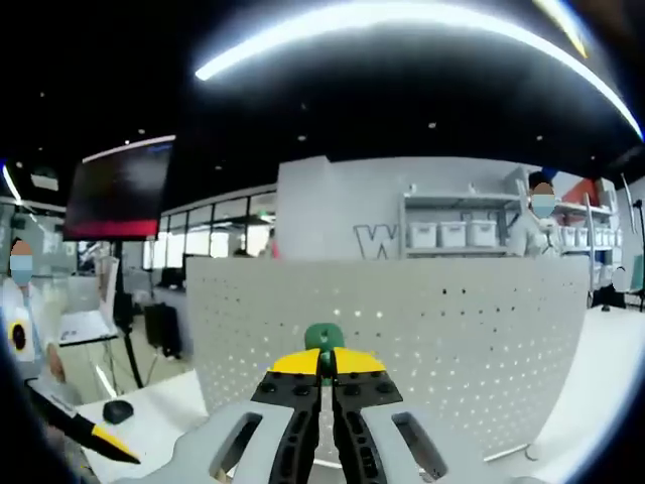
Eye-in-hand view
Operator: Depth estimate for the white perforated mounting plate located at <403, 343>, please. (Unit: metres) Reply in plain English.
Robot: About 0.23 m from the camera.
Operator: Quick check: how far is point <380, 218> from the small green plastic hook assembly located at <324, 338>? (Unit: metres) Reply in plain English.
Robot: approx 2.69 m
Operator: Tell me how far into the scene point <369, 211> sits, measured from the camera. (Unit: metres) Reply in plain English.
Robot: It's roughly 2.73 m from the lens.
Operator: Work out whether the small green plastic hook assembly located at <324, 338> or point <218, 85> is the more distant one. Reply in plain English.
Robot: Point <218, 85>, I'd say.
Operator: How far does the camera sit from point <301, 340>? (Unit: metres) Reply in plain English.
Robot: Maybe 0.26 m.
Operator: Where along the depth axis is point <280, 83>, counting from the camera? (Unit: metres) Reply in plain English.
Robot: Approximately 1.71 m.
